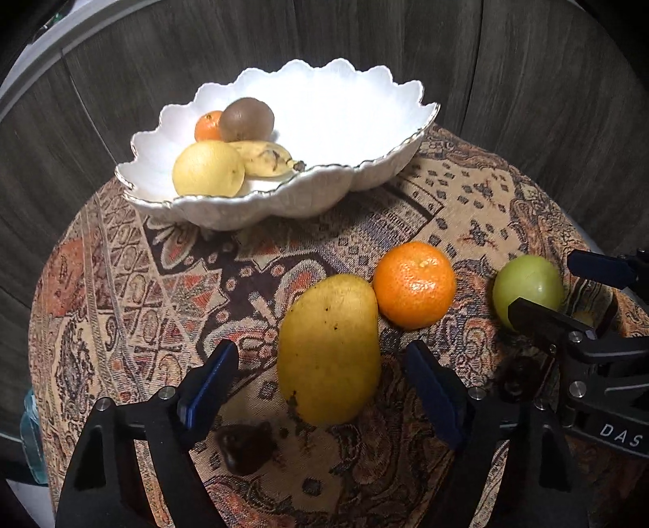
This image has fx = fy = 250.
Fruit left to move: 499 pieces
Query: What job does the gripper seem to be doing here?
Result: Probably putting fruit in the bowl
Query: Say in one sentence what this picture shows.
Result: Black gripper fingers reach over a cloth-covered table with loose fruit on it and a white scalloped bowl holding more fruit.
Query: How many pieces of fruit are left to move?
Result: 499 pieces
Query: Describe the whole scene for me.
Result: A round table is covered with a paisley-style cloth in brown, red and beige tones, and a white scalloped bowl with some fruit sits toward the back. A yellow mango-like fruit, an orange one, a green one and some dark ones lie on the cloth. Black gripper parts come in from the bottom and the right, and dark wood-look flooring shows behind the table.
Query: How distant is the bright orange mandarin seen at 414,284 from the round yellow citrus seen at 208,168?
Result: approx. 14.6 centimeters
